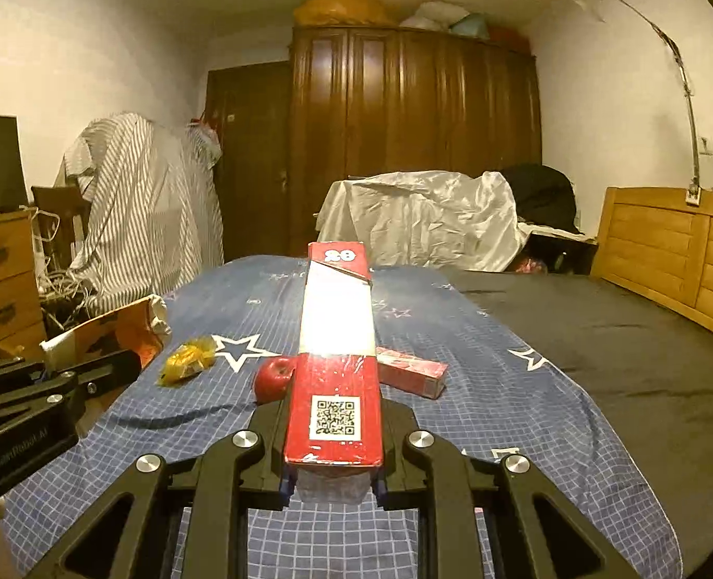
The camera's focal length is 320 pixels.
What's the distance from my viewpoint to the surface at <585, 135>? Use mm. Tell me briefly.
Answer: From where the picture was taken, the surface at <585, 135> is about 1462 millimetres away.
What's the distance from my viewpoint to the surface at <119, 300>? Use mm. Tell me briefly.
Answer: From where the picture was taken, the surface at <119, 300> is about 1063 millimetres away.
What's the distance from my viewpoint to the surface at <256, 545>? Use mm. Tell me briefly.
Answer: From where the picture was taken, the surface at <256, 545> is about 184 millimetres away.
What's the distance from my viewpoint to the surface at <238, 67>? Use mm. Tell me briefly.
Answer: From where the picture was taken, the surface at <238, 67> is about 2272 millimetres away.
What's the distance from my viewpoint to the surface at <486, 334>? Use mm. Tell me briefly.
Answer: From where the picture was taken, the surface at <486, 334> is about 680 millimetres away.
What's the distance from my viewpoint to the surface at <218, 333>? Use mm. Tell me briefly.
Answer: From where the picture was taken, the surface at <218, 333> is about 578 millimetres away.
